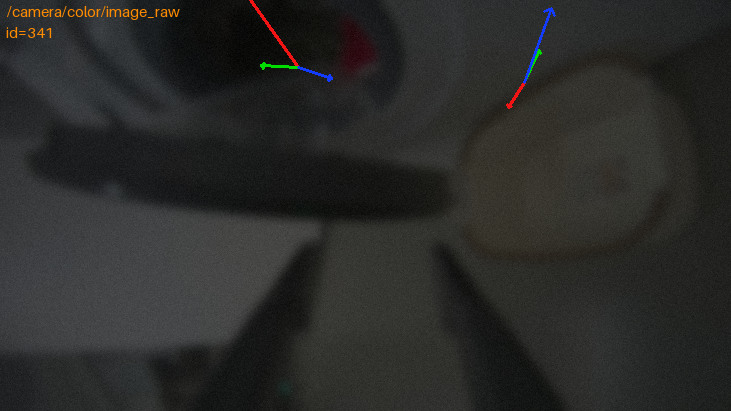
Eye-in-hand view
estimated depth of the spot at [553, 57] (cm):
32
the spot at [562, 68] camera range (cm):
33
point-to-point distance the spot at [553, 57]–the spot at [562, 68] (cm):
3
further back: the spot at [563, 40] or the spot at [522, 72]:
spot at [522, 72]
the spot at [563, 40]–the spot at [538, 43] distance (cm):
3
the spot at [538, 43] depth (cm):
30
